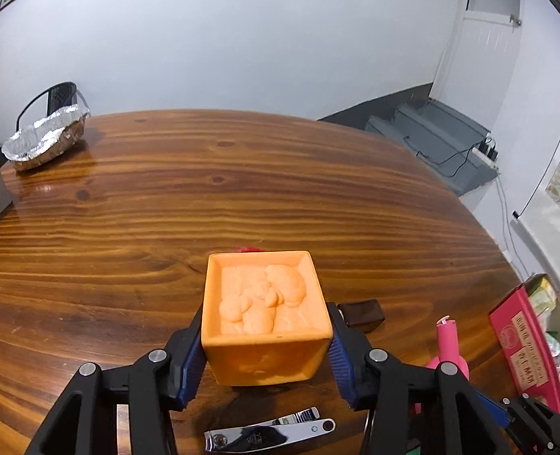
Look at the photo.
Distance, the spot at pixel (65, 333) to the spot at pixel (345, 49) in millimetres? Tell me briefly.

Close to 1884 mm.

Distance, the spot at pixel (243, 216) to the spot at pixel (296, 184) in millimetres? Tell me briefly.

Close to 99 mm.

Distance, the spot at pixel (381, 291) to the spot at pixel (263, 30) in millimetres? Tell me briefly.

Close to 1676 mm.

is the spot at pixel (345, 49) behind the spot at pixel (296, 184) depth-wise
True or false?

True

Estimate the camera's range to the spot at pixel (381, 291). Report lengths in millimetres. Answer in a sentence.

It's about 208 mm away.

distance camera the spot at pixel (243, 216)
Report lengths in millimetres. Answer in a sentence.

That's 249 mm.

Where along the depth axis is the spot at pixel (65, 333), counting from the camera in millimetres? Tell me briefly.

116 mm from the camera.

